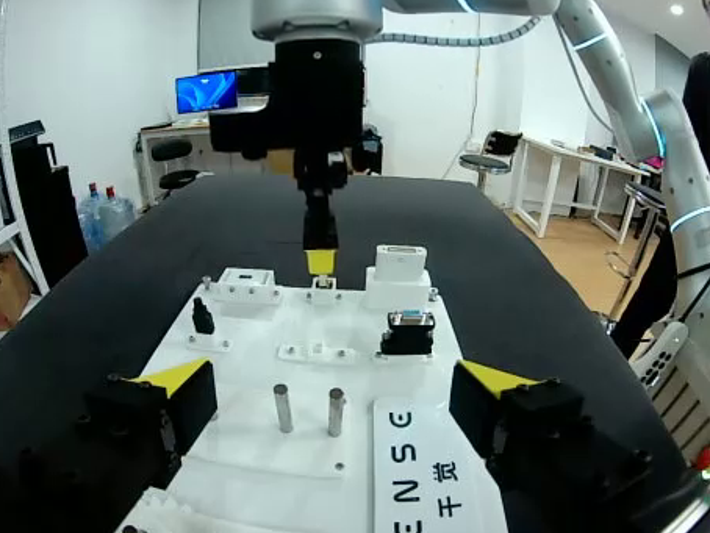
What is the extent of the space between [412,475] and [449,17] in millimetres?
3243

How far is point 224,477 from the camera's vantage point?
15.2 centimetres

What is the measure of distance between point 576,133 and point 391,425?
3.085 meters

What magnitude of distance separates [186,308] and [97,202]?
1.865 meters

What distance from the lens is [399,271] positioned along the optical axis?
0.975 feet

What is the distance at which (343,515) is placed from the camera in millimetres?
140

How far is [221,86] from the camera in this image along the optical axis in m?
2.431

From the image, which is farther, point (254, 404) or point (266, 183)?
point (266, 183)

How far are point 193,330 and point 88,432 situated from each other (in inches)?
9.00

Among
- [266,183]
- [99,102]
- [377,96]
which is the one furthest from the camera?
[377,96]

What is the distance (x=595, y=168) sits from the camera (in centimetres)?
253.5

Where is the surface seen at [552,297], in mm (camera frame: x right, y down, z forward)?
(243, 42, 352)

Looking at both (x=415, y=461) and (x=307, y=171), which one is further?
(x=307, y=171)

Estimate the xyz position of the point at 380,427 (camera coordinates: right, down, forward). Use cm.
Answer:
(1.8, 10.4, 19.5)

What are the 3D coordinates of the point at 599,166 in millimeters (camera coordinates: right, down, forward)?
(2465, -930, 2506)

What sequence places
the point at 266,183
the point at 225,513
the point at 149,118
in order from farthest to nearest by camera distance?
the point at 149,118, the point at 266,183, the point at 225,513

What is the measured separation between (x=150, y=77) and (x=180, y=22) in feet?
2.372

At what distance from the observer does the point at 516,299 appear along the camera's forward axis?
347mm

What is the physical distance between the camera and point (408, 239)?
18.69 inches

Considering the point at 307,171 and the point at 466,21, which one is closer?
the point at 307,171

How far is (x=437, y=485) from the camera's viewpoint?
155mm

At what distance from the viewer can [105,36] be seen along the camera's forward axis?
1384 mm

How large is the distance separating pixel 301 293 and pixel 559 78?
9.781 feet
